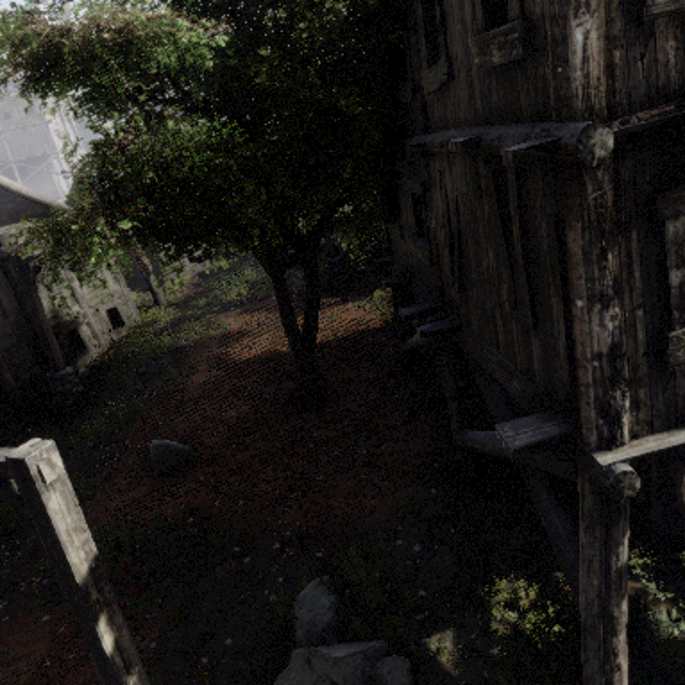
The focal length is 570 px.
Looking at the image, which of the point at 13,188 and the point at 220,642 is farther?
the point at 13,188

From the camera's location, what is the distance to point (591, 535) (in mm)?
5619

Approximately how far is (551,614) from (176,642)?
548 cm

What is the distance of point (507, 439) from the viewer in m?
5.71

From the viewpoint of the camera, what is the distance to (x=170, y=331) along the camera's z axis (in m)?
21.7

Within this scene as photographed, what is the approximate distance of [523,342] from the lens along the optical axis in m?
6.50

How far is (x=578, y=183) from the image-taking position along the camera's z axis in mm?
4549

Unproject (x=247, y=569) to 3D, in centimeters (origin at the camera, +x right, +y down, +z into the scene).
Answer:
(-162, 383, 997)

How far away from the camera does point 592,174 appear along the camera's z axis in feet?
14.7

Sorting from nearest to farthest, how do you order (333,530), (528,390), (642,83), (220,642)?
(642,83), (528,390), (220,642), (333,530)

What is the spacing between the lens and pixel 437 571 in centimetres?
893

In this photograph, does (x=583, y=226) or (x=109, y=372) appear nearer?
(x=583, y=226)

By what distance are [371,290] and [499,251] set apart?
14.8 metres

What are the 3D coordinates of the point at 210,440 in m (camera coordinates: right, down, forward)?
(-3.25, 2.36, 14.14)

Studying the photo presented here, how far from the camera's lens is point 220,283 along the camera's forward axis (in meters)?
24.3

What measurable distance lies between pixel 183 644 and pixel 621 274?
26.4ft

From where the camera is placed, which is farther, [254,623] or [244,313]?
[244,313]

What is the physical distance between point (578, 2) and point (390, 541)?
8140mm

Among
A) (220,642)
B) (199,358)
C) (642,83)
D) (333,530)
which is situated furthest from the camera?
(199,358)

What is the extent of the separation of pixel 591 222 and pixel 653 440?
2.08 m

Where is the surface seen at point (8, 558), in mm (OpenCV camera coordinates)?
(-6663, 4264, 11582)

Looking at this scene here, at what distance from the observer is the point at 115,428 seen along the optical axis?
15.6 m

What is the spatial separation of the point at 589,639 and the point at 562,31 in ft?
18.7
